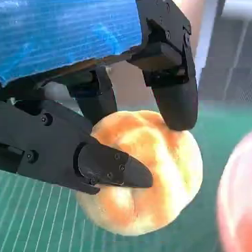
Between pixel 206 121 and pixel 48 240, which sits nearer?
pixel 48 240

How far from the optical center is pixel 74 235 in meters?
0.239

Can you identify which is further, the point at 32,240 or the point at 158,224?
the point at 32,240

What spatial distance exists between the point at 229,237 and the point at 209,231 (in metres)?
0.107

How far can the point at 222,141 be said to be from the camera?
33.1cm

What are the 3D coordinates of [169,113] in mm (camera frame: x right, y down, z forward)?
(24, -7, 145)

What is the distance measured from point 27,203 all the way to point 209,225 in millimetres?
176

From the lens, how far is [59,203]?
26.6 centimetres

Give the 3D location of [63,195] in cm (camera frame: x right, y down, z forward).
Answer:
(-6.2, 6.9, 27.2)

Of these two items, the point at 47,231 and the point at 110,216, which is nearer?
the point at 110,216

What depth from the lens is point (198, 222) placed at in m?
0.248

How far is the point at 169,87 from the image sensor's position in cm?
13.7

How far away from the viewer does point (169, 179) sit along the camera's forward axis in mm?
141

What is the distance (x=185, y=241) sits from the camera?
0.234m

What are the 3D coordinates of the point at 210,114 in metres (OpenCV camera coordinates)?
(0.121, -0.016, 0.371)

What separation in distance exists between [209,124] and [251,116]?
0.226 feet

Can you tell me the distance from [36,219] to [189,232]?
0.463 ft

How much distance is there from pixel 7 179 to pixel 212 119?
0.264 m

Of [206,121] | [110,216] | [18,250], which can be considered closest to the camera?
[110,216]

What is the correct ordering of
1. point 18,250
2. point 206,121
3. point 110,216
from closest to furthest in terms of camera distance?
point 110,216, point 18,250, point 206,121

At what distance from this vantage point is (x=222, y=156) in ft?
1.018

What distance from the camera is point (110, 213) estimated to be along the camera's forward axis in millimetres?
135

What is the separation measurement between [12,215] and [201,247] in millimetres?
175
